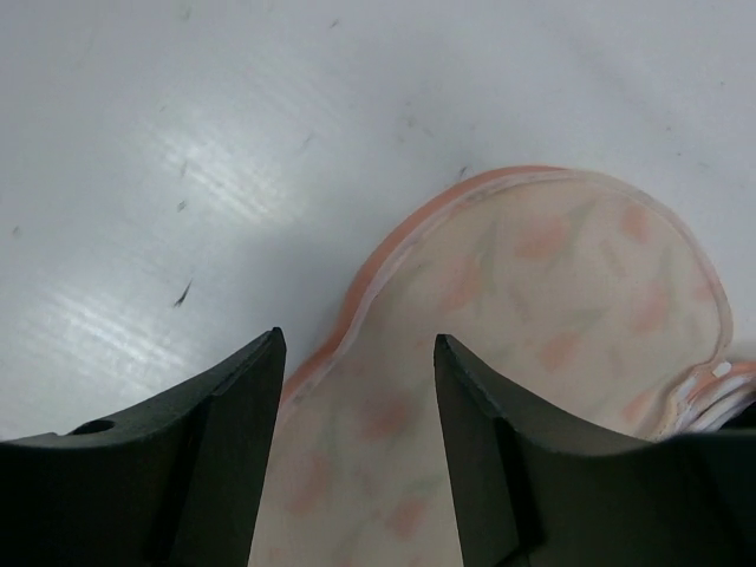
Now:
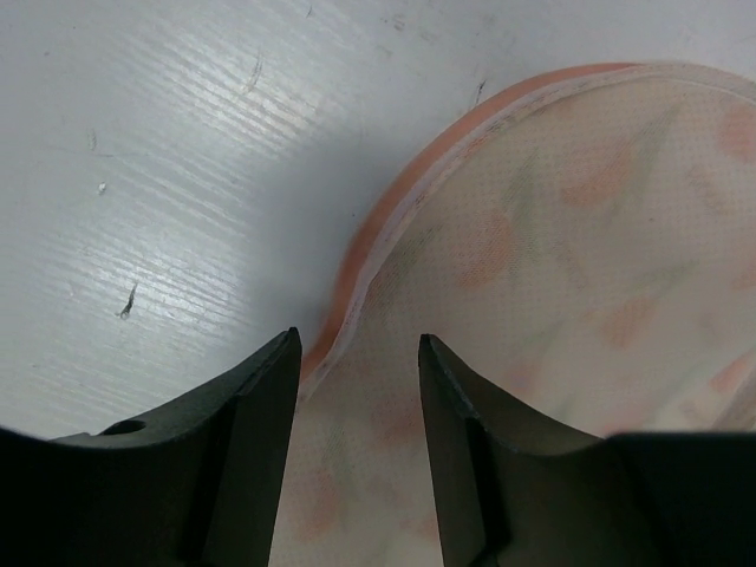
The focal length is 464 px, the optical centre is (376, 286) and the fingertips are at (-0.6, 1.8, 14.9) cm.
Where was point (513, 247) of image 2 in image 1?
[478, 284]
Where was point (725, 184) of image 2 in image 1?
[626, 256]
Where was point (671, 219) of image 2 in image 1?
[589, 276]
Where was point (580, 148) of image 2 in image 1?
[528, 220]
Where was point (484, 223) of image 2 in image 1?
[460, 265]
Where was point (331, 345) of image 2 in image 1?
[338, 345]
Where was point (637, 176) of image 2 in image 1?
[566, 243]
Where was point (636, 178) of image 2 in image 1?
[565, 245]
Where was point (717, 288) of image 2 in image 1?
[622, 331]
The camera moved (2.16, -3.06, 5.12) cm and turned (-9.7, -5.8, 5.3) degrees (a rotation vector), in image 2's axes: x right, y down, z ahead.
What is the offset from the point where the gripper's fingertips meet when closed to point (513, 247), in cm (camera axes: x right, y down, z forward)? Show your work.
Same point in image 1: (478, 284)
Lens distortion: small
With the camera's turn undone = (478, 284) rotated by (9.7, 5.8, -5.3) degrees = (526, 191)
Shift in y = 191 - 247 = -56 px
Pixels from centre = 191 - 286 = -95 px
Depth = (focal length * move down - pixels from centre * move ahead) / shift = (464 * (-3.06) - (-95) * 5.12) / (-56) = (-1419.84 - (-486.4)) / (-56) = -933.44 / (-56) = 16.7 cm
Right of the camera = (x - centre x) * depth / focal length = (513 - 376) * 16.7 / 464 = 4.9 cm
Down from the camera = (y - centre y) * depth / focal length = (247 - 286) * 16.7 / 464 = -1.4 cm
Offset = (right, down, depth) - fingertips = (4.9, -1.4, 16.7) - (-0.6, 1.8, 14.9) = (5.5, -3.2, 1.8) cm
Between the fingers? no
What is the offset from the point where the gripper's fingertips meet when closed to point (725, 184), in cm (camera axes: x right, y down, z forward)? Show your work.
Same point in image 1: (626, 256)
Lens distortion: small
With the camera's turn undone = (626, 256) rotated by (9.7, 5.8, -5.3) degrees = (691, 143)
Shift in y = 143 - 184 = -41 px
Pixels from centre = 143 - 286 = -143 px
Depth = (focal length * move down - pixels from centre * move ahead) / shift = (464 * (-3.06) - (-143) * 5.12) / (-41) = (-1419.84 - (-732.16)) / (-41) = -687.68 / (-41) = 16.8 cm
Right of the camera: about 12.9 cm
Down from the camera: about -3.7 cm
Offset = (right, down, depth) - fingertips = (12.9, -3.7, 16.8) - (-0.6, 1.8, 14.9) = (13.5, -5.5, 1.9) cm
Between the fingers? no
